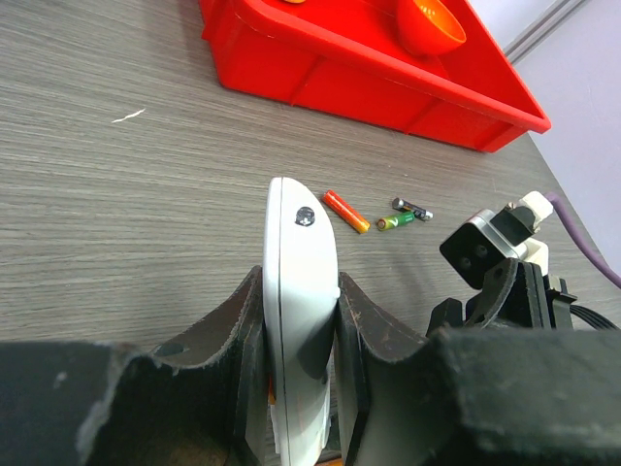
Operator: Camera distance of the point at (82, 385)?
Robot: 3.1 centimeters.
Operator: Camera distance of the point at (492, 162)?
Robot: 52.0 centimeters.
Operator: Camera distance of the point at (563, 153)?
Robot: 66.4 centimeters.
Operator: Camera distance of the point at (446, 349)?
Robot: 3.5 centimeters.
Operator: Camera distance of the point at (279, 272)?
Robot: 9.6 centimeters.
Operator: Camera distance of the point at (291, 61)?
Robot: 27.5 centimeters.
